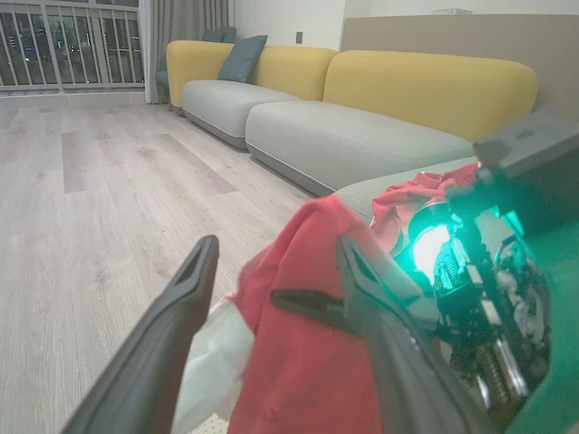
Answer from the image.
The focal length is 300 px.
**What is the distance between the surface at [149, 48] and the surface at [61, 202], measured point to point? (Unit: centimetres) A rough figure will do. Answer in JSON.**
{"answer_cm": 294}

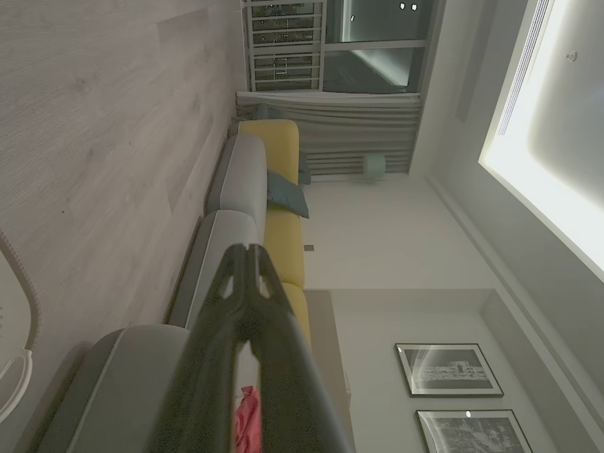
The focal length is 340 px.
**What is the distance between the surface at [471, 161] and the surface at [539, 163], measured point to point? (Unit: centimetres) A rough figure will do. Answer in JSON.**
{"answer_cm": 75}

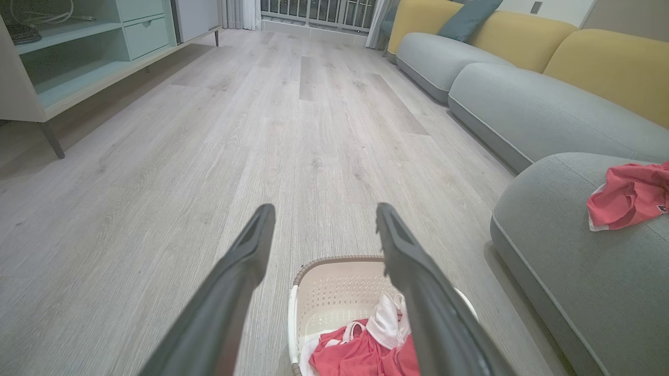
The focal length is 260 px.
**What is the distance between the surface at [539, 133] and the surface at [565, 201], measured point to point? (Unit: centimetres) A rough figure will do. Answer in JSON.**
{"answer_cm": 70}

